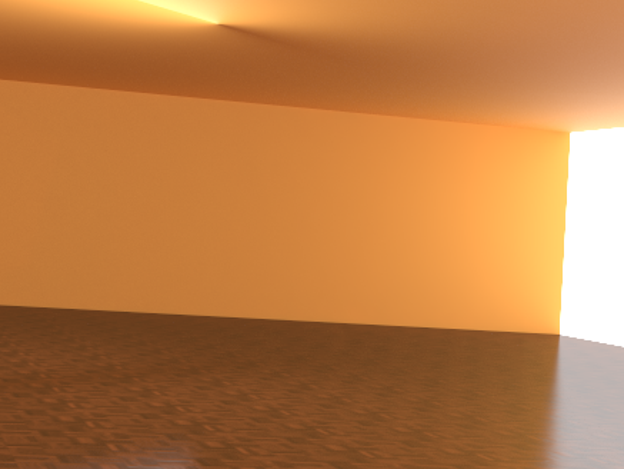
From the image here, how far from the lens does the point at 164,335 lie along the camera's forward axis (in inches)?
315

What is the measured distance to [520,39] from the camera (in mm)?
6262

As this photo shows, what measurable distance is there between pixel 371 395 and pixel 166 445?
1.89 m

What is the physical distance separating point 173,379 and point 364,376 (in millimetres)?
1178

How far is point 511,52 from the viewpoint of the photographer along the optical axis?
264 inches

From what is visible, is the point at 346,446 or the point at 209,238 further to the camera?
the point at 209,238

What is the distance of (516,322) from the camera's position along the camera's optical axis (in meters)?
10.9

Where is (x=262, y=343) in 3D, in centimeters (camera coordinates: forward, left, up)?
(793, 31, -68)

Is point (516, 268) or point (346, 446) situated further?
point (516, 268)

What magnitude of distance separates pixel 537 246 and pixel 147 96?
358cm

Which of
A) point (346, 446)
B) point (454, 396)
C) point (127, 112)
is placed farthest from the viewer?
point (127, 112)

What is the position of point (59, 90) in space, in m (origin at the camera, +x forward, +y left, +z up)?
(9.60, 1.95, 1.11)

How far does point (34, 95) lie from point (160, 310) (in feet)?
6.39

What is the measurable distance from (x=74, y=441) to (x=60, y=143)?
19.4 ft

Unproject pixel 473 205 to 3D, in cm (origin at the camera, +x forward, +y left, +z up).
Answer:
(1078, -134, 25)

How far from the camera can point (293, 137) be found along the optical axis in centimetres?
1024

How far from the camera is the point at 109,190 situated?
9.75 metres

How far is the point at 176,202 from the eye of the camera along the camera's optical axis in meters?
9.93

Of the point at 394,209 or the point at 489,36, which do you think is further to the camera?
the point at 394,209

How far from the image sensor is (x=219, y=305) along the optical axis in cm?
1007

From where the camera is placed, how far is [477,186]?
10796 mm

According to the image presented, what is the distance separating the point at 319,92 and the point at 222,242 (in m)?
1.65

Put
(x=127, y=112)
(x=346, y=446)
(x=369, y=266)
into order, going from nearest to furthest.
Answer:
(x=346, y=446) < (x=127, y=112) < (x=369, y=266)
